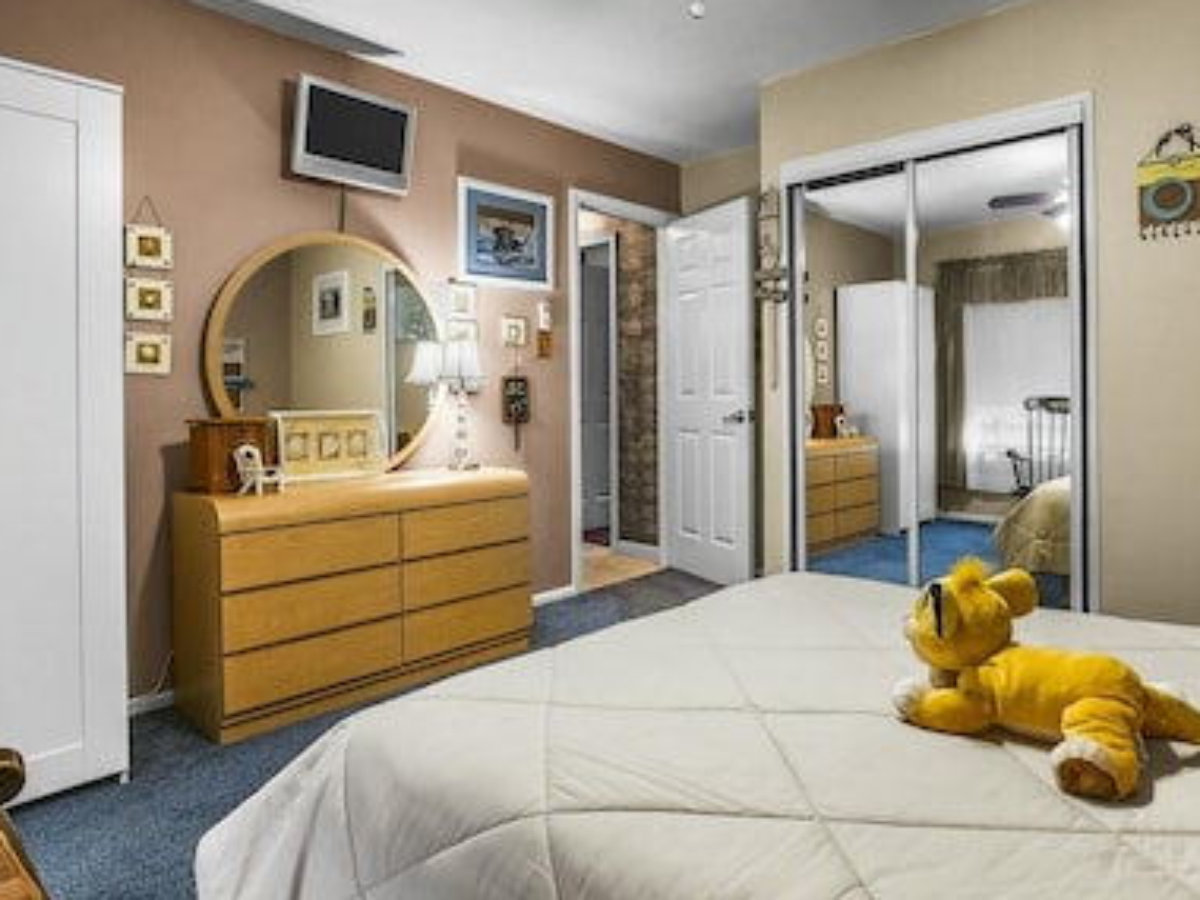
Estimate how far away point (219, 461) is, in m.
2.94
